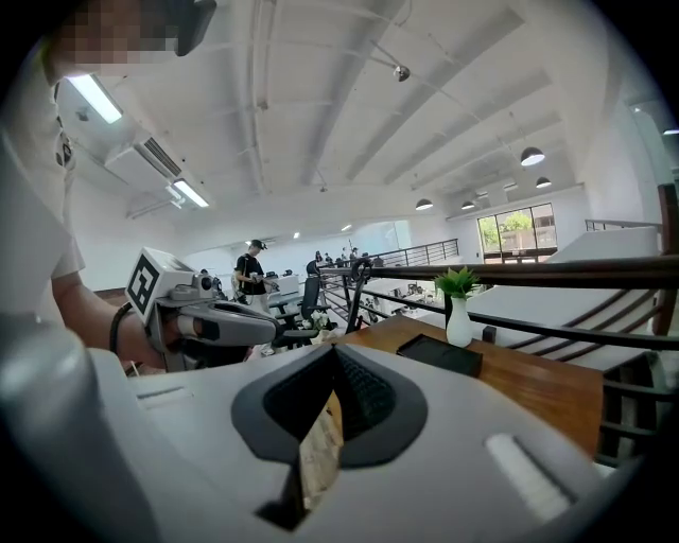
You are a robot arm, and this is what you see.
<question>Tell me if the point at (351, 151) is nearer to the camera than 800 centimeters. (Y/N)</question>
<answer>Y</answer>
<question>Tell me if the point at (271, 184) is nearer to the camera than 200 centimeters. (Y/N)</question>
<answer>N</answer>
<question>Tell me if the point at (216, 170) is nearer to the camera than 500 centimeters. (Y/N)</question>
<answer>Y</answer>
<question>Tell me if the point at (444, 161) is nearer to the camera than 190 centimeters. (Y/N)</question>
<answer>N</answer>
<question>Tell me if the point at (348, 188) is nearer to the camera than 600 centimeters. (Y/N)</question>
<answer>Y</answer>
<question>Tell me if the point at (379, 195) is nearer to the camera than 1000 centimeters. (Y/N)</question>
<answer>Y</answer>
